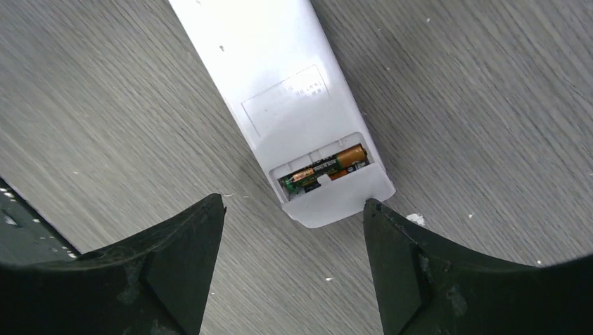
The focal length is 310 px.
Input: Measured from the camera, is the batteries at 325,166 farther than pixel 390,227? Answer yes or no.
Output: yes
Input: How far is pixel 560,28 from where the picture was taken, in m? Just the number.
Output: 0.128
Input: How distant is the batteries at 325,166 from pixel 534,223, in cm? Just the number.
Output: 11.2
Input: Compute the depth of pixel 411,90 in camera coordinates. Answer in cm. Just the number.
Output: 14.4
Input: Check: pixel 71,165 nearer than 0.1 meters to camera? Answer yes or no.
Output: no
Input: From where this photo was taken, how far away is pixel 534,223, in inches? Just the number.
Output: 6.1
